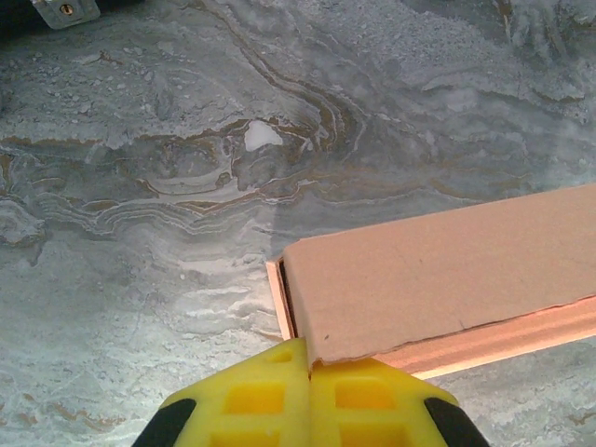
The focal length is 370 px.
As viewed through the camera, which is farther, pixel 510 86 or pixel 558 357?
pixel 510 86

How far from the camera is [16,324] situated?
0.176 meters

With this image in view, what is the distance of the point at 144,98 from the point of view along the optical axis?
205mm

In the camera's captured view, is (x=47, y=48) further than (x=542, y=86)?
No

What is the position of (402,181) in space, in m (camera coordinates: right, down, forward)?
(0.060, -0.026, 0.220)

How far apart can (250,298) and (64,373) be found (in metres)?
0.096

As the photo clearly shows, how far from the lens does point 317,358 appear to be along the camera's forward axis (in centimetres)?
7.7

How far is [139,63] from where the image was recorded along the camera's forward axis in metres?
0.208

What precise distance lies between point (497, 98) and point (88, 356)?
0.286m

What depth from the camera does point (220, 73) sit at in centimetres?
21.4

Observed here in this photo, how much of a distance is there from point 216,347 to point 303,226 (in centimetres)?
7.9

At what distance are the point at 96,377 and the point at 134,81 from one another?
0.521 feet

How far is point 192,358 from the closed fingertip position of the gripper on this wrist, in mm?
114

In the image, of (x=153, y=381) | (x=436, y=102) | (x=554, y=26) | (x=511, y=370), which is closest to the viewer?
(x=153, y=381)

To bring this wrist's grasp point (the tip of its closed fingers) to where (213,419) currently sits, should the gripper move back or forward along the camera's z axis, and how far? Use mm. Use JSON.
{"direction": "back", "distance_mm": 35}

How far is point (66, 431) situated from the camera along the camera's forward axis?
0.172 meters

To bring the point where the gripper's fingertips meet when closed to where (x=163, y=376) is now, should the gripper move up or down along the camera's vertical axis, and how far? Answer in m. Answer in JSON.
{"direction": "down", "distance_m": 0.042}

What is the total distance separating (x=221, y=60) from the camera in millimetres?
216

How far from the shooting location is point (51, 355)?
0.578ft

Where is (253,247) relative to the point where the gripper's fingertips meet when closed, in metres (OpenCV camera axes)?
(-0.028, -0.022, 0.107)

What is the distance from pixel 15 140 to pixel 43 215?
0.044 meters

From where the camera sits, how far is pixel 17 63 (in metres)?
0.197

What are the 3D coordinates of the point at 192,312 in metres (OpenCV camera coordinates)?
(-0.057, 0.046, 0.189)

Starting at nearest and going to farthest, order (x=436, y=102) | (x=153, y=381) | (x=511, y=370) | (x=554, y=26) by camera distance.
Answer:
(x=153, y=381)
(x=511, y=370)
(x=436, y=102)
(x=554, y=26)

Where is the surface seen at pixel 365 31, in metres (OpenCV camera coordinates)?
(0.041, -0.124, 0.234)

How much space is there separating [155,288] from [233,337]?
0.048m

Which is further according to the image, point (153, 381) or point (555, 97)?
point (555, 97)
